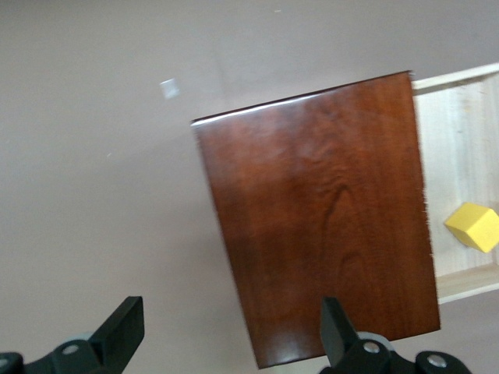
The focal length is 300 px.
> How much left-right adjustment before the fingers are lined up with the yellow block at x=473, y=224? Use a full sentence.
The horizontal offset in the image from the tool tip to the yellow block at x=473, y=224 is 32.5 centimeters to the right.
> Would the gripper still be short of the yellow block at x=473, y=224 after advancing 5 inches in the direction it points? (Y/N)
Y
